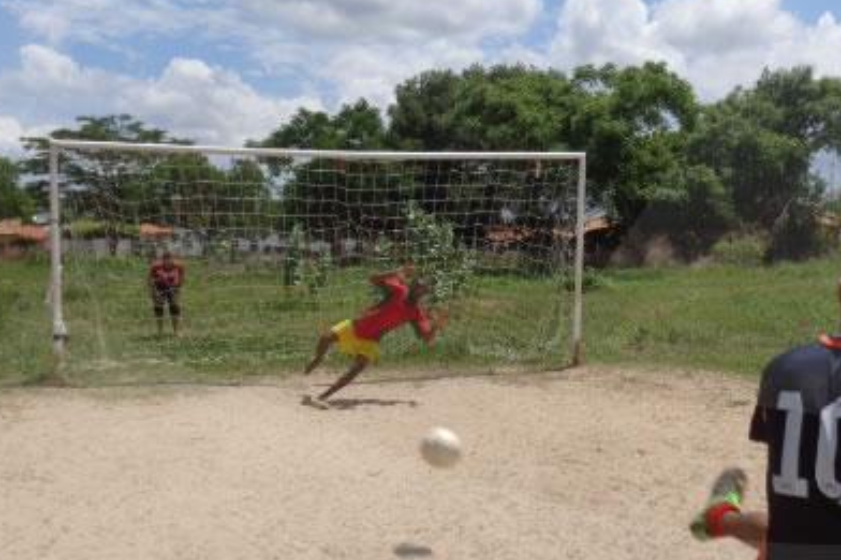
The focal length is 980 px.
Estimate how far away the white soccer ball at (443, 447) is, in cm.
625.2
